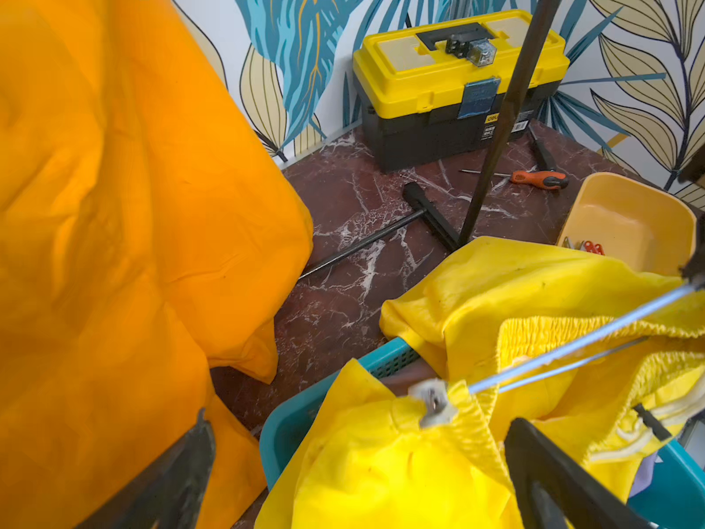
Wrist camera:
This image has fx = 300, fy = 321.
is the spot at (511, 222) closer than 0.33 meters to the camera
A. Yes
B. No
B
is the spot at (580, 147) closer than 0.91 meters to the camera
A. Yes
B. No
A
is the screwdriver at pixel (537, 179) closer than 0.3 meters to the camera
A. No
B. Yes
A
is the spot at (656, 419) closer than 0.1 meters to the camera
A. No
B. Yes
A
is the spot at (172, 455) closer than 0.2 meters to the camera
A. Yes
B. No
A
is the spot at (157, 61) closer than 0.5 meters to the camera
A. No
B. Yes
B
